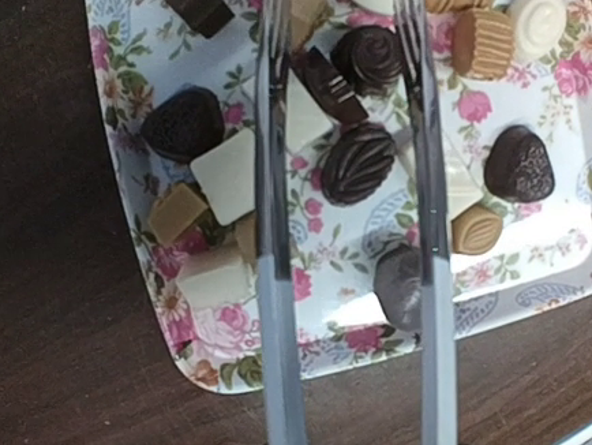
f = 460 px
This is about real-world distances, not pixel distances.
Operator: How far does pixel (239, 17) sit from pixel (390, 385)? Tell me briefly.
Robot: approx 6.9 in
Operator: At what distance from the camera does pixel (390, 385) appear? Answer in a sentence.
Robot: The depth is 8.0 in.
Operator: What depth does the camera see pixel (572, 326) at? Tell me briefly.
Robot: Somewhere near 7.9 in.
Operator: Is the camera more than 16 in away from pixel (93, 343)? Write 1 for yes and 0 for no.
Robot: 0
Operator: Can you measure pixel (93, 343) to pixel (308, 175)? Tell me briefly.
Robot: Approximately 5.0 in.
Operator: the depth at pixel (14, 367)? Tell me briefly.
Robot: Close to 7.9 in.
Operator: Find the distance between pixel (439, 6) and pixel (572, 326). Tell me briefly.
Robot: Around 6.6 in.
